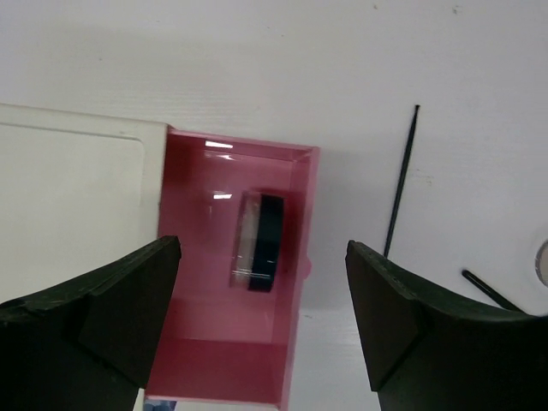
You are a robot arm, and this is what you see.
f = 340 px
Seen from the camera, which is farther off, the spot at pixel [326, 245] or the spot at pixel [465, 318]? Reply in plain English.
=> Comparing the spot at pixel [465, 318] and the spot at pixel [326, 245], the more distant object is the spot at pixel [326, 245].
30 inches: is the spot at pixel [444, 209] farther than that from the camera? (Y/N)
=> N.
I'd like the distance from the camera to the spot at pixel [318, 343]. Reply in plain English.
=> From the lens, the spot at pixel [318, 343] is about 13.7 inches away.
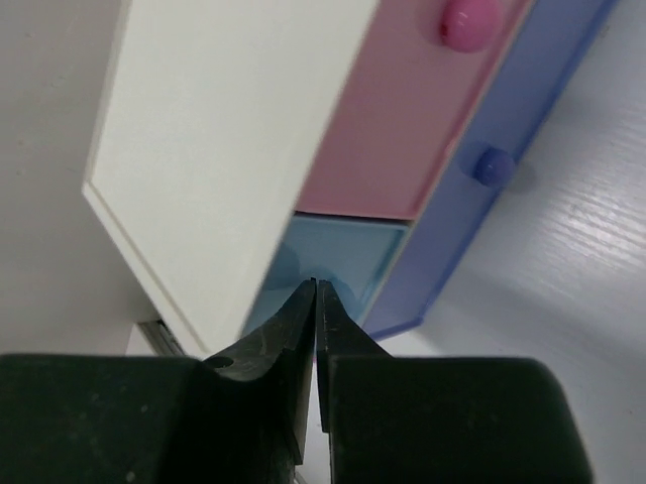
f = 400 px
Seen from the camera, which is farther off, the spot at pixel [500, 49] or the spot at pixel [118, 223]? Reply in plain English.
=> Comparing the spot at pixel [118, 223] and the spot at pixel [500, 49], the more distant object is the spot at pixel [118, 223].
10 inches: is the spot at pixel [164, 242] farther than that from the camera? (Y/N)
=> N.
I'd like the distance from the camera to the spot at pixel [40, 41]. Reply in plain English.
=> From the lens, the spot at pixel [40, 41] is about 13.5 inches away.
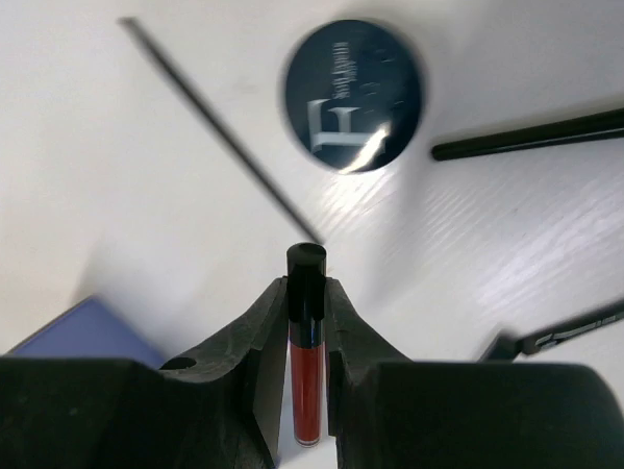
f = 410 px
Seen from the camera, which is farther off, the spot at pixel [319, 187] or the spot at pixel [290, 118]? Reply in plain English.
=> Comparing the spot at pixel [290, 118] and the spot at pixel [319, 187], the more distant object is the spot at pixel [319, 187].
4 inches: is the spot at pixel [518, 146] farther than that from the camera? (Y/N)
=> Y.
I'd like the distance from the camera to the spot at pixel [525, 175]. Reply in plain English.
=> From the lens, the spot at pixel [525, 175] is about 7.2 inches away.
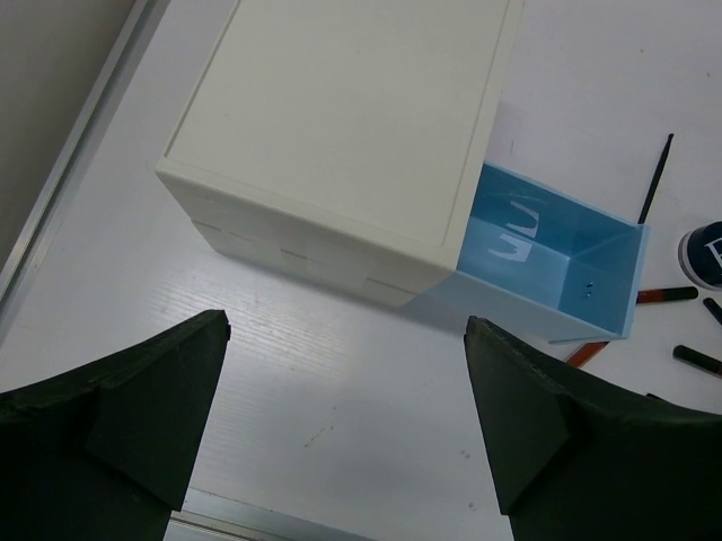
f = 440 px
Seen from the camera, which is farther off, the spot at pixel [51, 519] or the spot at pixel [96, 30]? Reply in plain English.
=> Comparing the spot at pixel [96, 30] and the spot at pixel [51, 519], the more distant object is the spot at pixel [96, 30].
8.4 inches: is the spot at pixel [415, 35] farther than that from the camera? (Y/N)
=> Y.
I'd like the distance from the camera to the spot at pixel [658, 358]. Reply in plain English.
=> From the lens, the spot at pixel [658, 358] is about 16.3 inches away.
